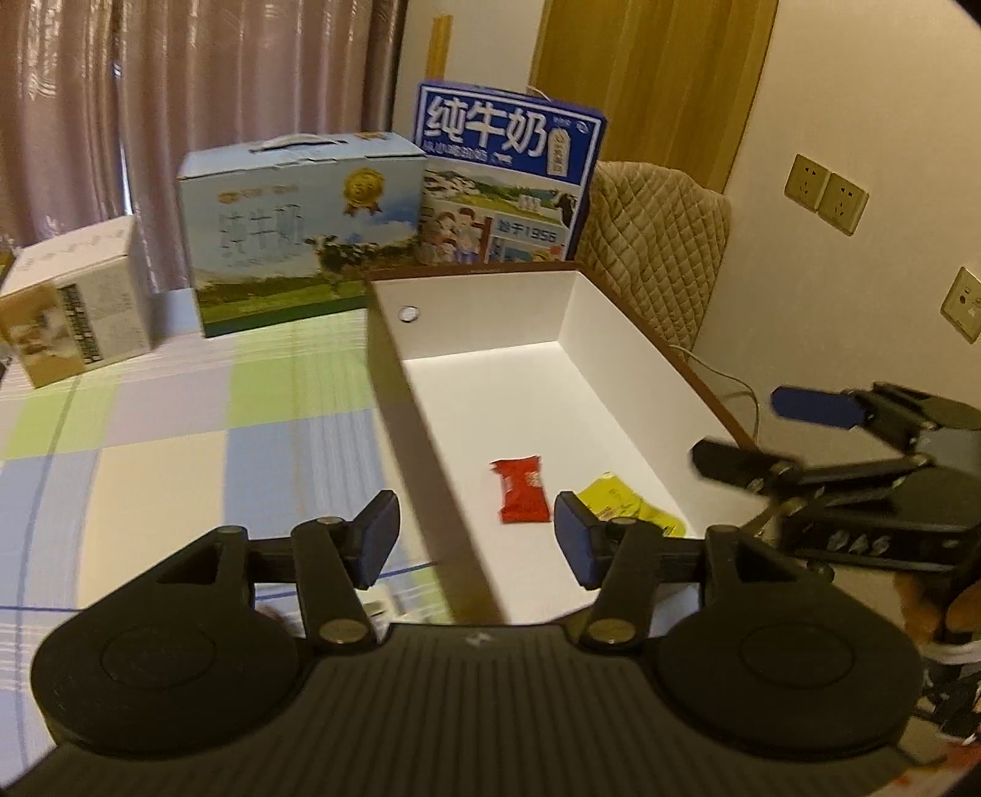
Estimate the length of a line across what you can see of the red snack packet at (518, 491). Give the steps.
True size ≈ 3.6 cm
Edges: (502, 494), (543, 487)
Size in pixels = √((543 - 502)² + (494 - 487)²) = 42 px
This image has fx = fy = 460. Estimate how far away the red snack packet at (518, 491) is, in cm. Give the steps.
Depth = focal length · true size / size in pixels = 460 · 3.6 / 42 = 39.4 cm
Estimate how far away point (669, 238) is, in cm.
76.3
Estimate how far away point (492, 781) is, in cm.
3.5
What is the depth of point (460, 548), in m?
0.252
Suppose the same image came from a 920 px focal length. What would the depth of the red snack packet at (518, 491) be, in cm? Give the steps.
Depth = focal length · true size / size in pixels = 920 · 3.6 / 42 = 78.9 cm
